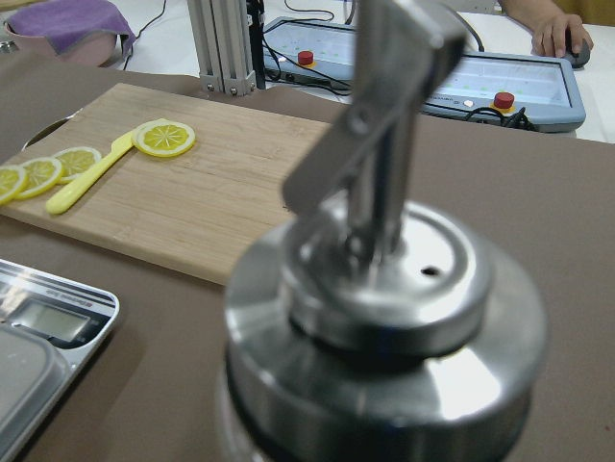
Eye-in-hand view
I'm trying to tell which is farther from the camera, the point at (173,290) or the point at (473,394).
The point at (173,290).
